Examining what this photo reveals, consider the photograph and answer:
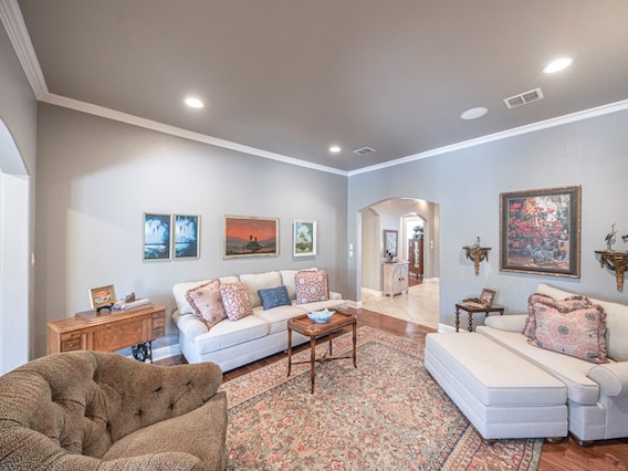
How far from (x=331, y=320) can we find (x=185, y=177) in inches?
105

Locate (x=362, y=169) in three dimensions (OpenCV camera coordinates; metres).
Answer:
(1.00, -1.36, 5.30)

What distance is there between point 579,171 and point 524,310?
177 centimetres

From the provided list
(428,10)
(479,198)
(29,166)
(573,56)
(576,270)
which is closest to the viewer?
(428,10)

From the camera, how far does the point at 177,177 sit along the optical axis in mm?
3459

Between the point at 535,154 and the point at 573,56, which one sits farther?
the point at 535,154

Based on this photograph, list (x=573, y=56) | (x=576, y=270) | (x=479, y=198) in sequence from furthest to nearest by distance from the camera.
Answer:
(x=479, y=198)
(x=576, y=270)
(x=573, y=56)

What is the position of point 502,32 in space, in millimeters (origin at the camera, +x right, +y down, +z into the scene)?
(1299, -1396, 1743)

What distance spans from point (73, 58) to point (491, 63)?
3348mm

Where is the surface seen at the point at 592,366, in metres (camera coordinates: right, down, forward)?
(2.26, 1.07, 2.04)

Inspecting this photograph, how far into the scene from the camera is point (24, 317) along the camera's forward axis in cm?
236

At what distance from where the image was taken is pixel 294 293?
4.17 meters

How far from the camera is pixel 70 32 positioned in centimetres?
184

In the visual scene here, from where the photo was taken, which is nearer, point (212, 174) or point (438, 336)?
point (438, 336)

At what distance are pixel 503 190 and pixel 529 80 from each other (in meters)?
1.57

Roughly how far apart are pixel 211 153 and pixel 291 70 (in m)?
2.04

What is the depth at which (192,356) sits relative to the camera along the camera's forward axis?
2.83m

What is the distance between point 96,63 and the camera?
2.17 meters

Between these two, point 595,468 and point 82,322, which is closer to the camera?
point 595,468

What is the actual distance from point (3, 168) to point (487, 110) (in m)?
4.61

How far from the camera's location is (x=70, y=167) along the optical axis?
9.16ft

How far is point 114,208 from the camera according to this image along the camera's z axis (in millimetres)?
3027

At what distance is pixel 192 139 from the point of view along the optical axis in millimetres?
3592
